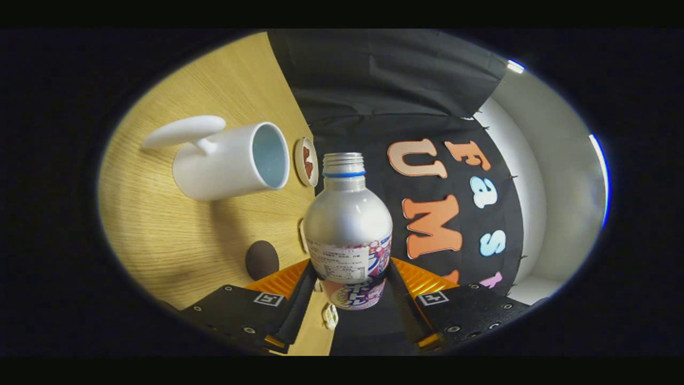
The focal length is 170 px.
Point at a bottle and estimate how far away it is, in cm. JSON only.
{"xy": [348, 218], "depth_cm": 10.2}
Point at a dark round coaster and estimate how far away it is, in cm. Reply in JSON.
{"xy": [262, 262], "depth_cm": 29.3}
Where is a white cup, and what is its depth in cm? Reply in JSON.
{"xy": [231, 163], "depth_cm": 10.9}
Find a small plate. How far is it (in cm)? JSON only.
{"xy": [305, 142], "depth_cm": 54.5}
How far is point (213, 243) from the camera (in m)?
0.171
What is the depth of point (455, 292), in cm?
7.1
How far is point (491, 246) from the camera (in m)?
0.736
